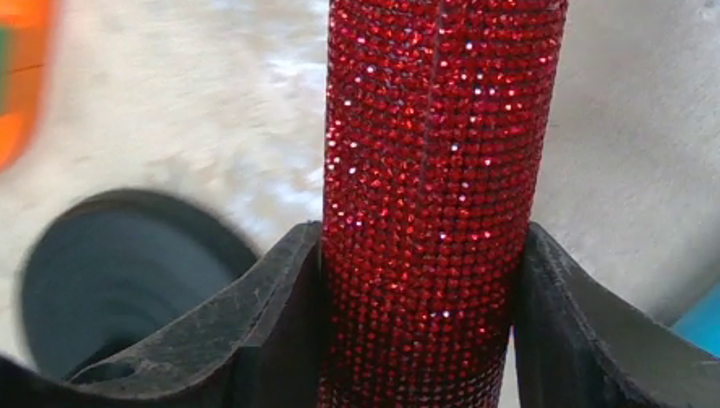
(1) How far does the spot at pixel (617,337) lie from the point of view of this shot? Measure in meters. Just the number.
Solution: 0.08
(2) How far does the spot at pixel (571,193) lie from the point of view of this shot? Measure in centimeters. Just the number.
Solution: 20
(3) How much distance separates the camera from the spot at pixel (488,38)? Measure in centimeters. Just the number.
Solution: 10
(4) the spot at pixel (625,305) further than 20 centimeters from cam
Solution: nope
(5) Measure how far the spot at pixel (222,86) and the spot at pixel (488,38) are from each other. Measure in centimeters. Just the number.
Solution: 15
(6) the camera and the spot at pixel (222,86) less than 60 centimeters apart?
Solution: yep
